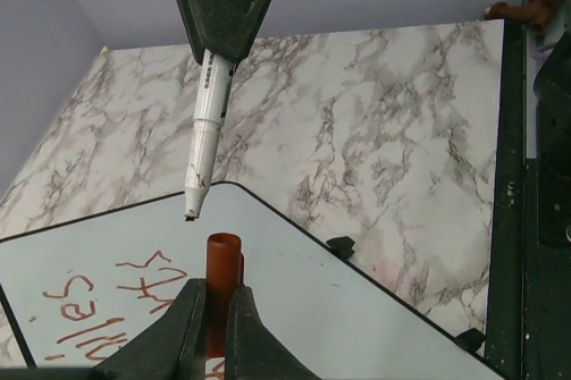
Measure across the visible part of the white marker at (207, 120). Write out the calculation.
True size ≈ 4.9 cm
Opposite edges: (188, 219), (220, 57)
Size in pixels = √((220 − 188)² + (219 − 57)²) = 165 px
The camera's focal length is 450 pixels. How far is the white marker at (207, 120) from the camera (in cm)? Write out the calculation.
Depth = focal length × true size ÷ size in pixels = 450 × 4.9 ÷ 165 = 13.4 cm
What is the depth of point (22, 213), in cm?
69.3
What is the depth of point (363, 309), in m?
0.392
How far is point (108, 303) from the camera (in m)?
0.373
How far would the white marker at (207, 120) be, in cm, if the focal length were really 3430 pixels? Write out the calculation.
Depth = focal length × true size ÷ size in pixels = 3430 × 4.9 ÷ 165 = 101.9 cm
